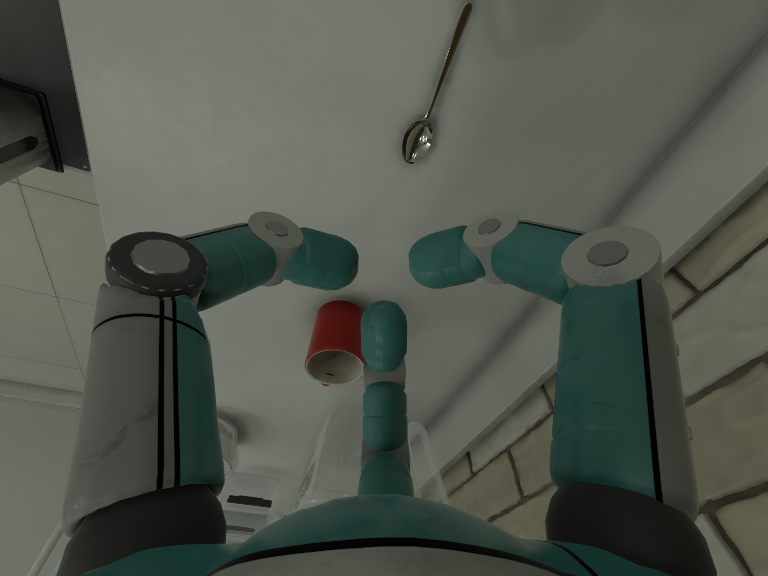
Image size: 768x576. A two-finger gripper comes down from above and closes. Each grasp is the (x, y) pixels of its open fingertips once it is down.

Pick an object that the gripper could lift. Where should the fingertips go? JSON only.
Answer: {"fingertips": [[418, 99], [442, 108]]}

